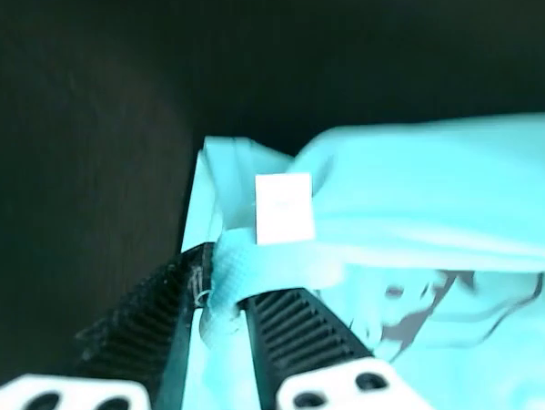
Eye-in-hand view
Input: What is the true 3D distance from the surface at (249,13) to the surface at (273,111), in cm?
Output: About 4.4 cm.
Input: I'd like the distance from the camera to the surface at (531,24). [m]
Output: Approximately 0.176 m.
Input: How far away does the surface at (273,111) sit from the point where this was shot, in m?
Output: Close to 0.194 m.
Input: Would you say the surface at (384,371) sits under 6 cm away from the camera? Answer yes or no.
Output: No.
